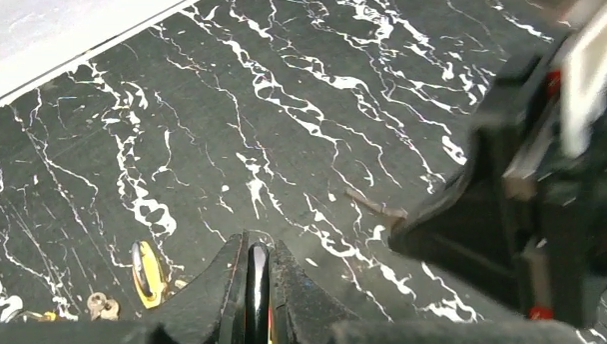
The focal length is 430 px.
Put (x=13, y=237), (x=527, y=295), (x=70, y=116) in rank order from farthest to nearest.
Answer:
1. (x=70, y=116)
2. (x=13, y=237)
3. (x=527, y=295)

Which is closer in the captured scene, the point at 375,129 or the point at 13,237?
the point at 13,237

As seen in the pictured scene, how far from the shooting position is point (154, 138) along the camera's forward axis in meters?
0.38

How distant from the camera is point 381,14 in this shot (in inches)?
18.55

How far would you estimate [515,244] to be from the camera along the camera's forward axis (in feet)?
0.53

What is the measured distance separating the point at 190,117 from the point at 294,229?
14.2cm

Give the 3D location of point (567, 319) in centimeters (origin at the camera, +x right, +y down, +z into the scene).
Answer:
(9.6, 5.4, 16.3)

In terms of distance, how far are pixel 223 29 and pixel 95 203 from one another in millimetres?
217

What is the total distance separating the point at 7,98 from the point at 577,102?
0.44m

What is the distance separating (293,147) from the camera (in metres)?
0.39

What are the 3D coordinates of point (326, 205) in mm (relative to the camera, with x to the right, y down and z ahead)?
(19, 28, 366)

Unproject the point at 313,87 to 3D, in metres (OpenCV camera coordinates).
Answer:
(0.009, -0.080, 0.420)

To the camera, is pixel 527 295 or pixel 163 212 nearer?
pixel 527 295

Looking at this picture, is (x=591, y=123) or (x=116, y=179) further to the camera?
(x=116, y=179)

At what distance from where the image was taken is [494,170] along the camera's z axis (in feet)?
0.51

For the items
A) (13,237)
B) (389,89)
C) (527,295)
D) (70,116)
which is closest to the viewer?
(527,295)

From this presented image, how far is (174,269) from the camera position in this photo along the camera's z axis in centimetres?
32.8

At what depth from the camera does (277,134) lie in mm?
392

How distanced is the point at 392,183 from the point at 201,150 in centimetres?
17.0

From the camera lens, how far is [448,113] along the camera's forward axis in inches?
16.55

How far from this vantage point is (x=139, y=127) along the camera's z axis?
382 mm

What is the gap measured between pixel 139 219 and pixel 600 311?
1.220ft

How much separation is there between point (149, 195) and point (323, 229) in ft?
0.49
